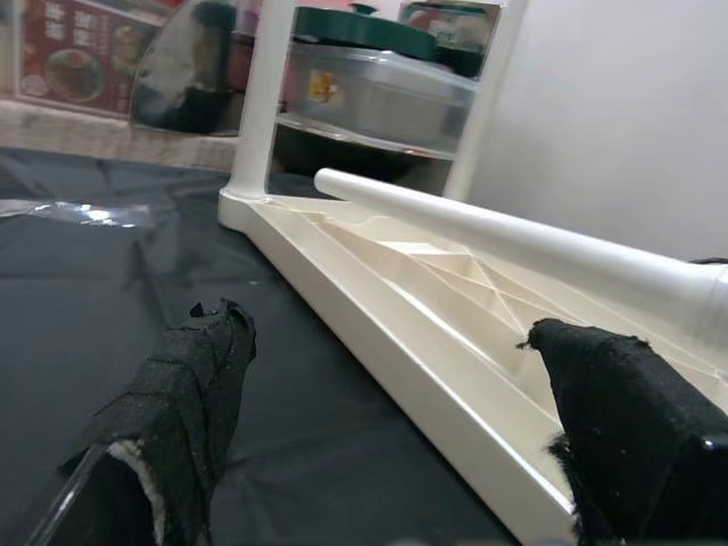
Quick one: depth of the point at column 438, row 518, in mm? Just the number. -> 220
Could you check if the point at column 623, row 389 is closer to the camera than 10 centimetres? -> Yes.
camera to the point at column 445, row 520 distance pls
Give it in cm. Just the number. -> 22.1
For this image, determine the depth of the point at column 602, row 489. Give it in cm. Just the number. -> 7.6
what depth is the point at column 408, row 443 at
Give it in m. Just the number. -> 0.267
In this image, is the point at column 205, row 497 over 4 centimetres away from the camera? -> Yes.
